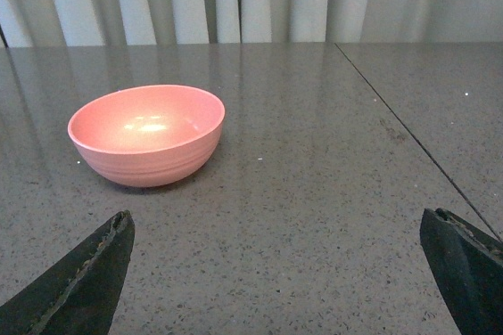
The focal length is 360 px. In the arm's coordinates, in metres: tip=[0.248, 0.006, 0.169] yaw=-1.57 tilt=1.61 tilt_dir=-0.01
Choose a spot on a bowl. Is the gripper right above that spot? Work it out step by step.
Bowl: pixel (146, 135)
Where the gripper would land: below the image
Error right in the image: about -0.108 m
Error up in the image: about 0.257 m
Image right, in the arm's axes = (cos(yaw), sin(yaw)) = (cos(-1.57), sin(-1.57)) = (0.001, -1.000)
Image up, in the arm's axes = (-sin(yaw), cos(yaw)) = (1.000, 0.001)
Move = error right * image right + error up * image up = -0.108 * (0.001, -1.000) + 0.257 * (1.000, 0.001) = (0.257, 0.108) m
Goal = tip + move = (0.248, 0.006) + (0.257, 0.108) = (0.505, 0.114) m
Length of the move = sqrt(0.257^2 + 0.108^2) = 0.279 m
Lined up (within 0.02 m)? 0.279 >= 0.02, so no
